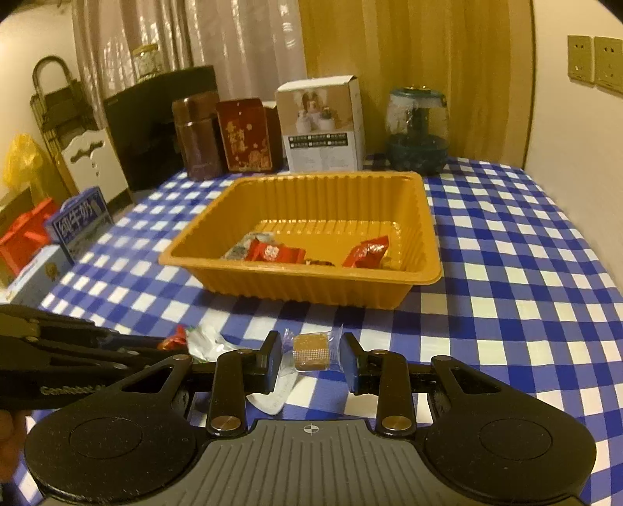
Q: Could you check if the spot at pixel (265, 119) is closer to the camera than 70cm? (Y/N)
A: Y
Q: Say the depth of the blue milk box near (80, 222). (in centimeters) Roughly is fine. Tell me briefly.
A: The estimated depth of the blue milk box near (80, 222) from the camera is 72cm.
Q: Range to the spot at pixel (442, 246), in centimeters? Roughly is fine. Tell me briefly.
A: The estimated depth of the spot at pixel (442, 246) from the camera is 34cm.
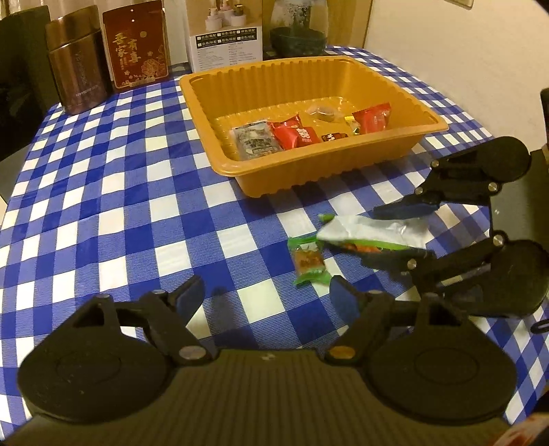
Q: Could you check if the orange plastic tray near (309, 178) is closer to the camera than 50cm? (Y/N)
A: Y
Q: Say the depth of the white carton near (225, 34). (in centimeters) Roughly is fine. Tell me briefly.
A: The estimated depth of the white carton near (225, 34) from the camera is 36cm.
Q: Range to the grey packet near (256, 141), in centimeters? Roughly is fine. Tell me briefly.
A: The estimated depth of the grey packet near (256, 141) from the camera is 26cm.
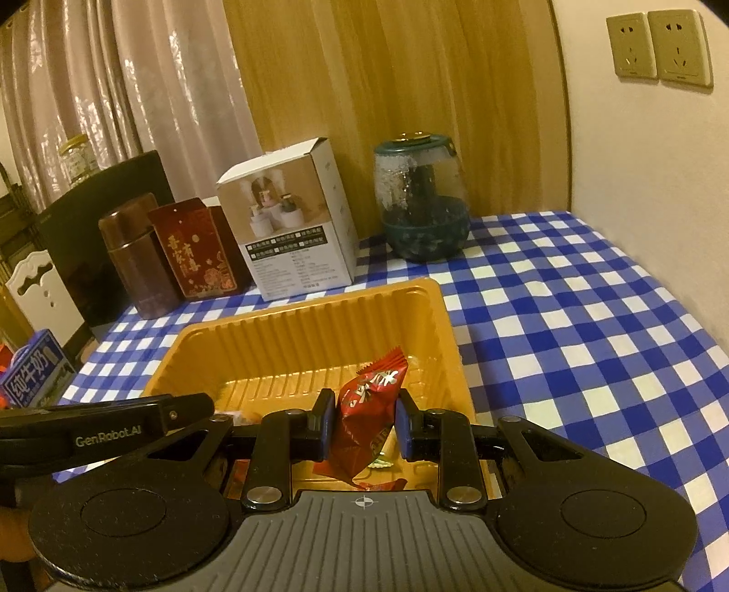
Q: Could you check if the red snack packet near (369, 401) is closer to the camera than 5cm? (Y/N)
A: N
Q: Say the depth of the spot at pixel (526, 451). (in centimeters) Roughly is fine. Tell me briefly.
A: The estimated depth of the spot at pixel (526, 451) from the camera is 7cm.
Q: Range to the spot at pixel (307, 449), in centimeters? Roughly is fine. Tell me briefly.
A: The estimated depth of the spot at pixel (307, 449) from the camera is 9cm.
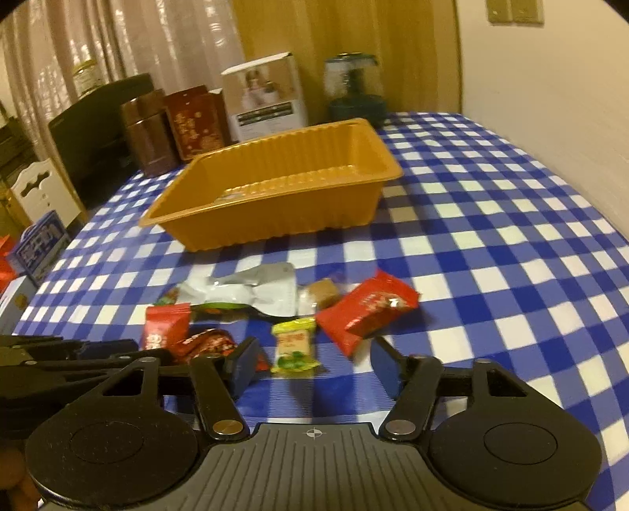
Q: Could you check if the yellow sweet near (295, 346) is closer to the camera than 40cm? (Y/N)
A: Y
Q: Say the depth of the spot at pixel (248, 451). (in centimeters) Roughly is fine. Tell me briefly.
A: The estimated depth of the spot at pixel (248, 451) from the camera is 5cm.
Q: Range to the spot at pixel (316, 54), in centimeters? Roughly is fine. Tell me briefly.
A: The estimated depth of the spot at pixel (316, 54) from the camera is 52cm.
